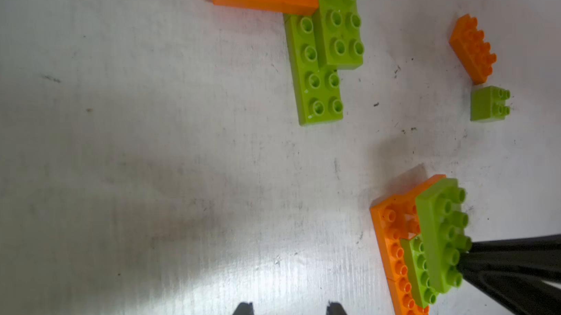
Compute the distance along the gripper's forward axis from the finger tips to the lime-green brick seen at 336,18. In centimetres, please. 11.3 cm
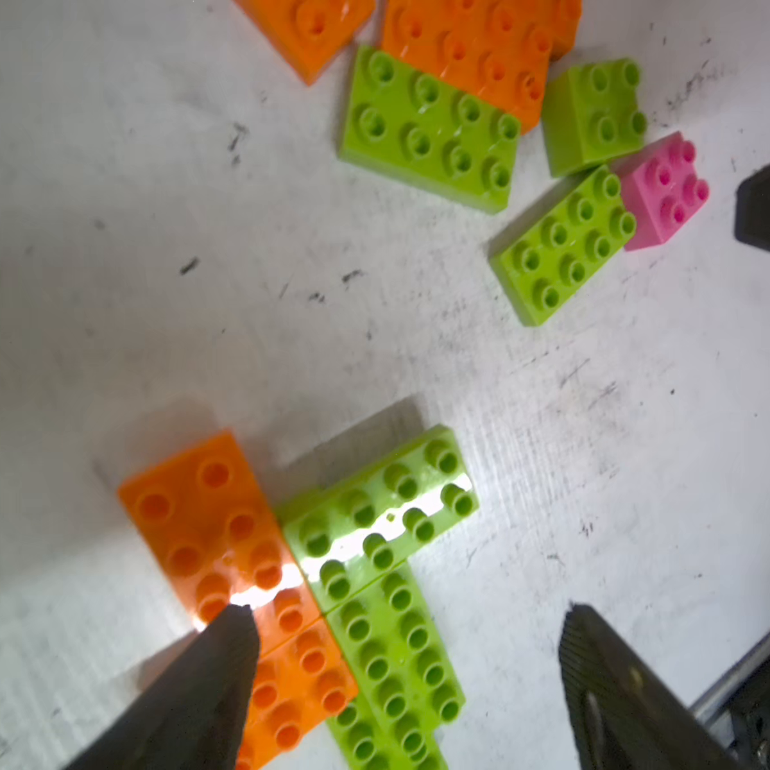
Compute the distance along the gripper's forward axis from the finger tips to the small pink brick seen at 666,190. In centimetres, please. 12.6 cm
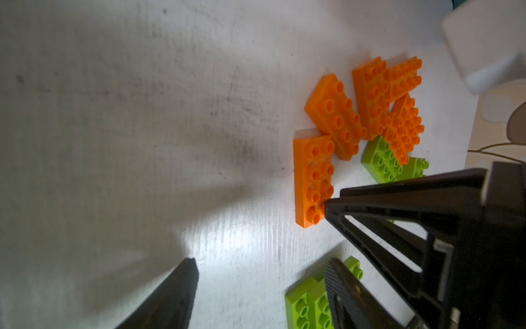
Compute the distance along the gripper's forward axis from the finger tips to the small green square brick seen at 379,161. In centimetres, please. 9.7 cm
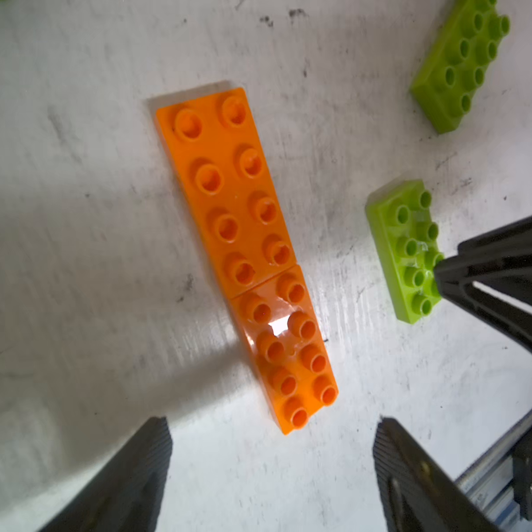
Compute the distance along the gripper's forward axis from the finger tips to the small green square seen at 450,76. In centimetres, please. 10.3 cm
